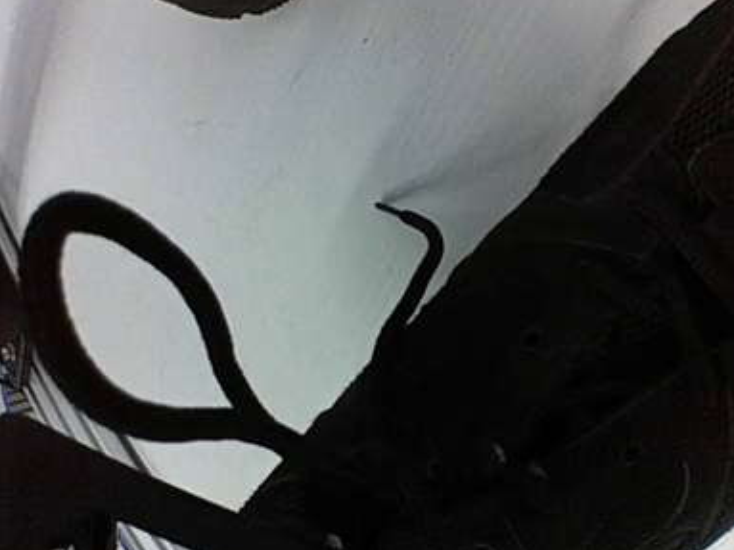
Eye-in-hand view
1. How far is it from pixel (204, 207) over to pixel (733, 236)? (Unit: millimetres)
250 mm
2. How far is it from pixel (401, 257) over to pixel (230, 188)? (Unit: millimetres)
97 mm
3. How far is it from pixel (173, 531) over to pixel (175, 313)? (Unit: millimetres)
229 mm
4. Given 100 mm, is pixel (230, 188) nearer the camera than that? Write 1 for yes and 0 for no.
0
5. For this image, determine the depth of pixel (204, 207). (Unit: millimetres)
303 mm
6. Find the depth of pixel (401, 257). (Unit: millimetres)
231 mm
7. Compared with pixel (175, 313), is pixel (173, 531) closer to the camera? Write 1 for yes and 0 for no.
1
